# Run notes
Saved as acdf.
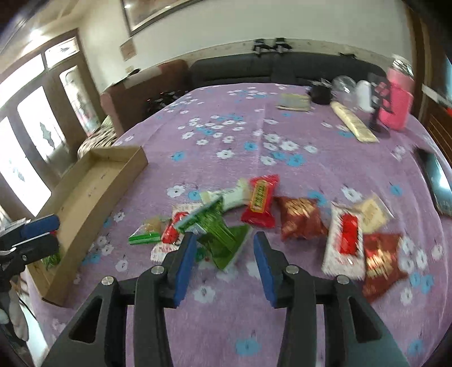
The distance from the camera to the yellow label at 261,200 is 17.2cm.
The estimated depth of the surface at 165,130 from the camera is 37.8cm.
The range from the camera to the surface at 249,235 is 16.5cm.
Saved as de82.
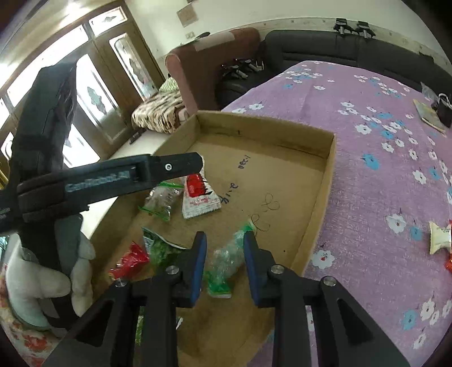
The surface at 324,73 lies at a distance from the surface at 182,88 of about 104.2cm.
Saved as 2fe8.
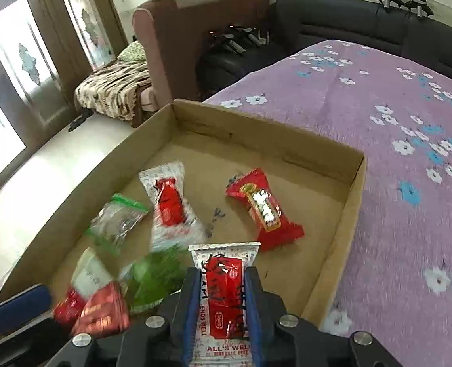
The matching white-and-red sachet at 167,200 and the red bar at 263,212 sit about 7.1cm from each other.
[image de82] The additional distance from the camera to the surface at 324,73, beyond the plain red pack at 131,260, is 18.5cm.
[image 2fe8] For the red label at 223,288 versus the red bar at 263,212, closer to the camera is the red label.
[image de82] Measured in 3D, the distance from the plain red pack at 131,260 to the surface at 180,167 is 11.2cm.
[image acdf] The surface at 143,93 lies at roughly 115.6cm from the camera.
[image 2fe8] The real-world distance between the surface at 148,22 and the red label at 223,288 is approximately 121.3cm.
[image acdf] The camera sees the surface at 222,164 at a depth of 24.8cm.
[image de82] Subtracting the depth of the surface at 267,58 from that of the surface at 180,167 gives -100.9cm.
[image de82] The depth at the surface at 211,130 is 25.6cm.
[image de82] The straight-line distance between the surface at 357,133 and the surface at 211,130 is 22.5cm.
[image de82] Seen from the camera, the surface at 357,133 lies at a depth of 18.8cm.
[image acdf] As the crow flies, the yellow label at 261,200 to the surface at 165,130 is 31.3cm.
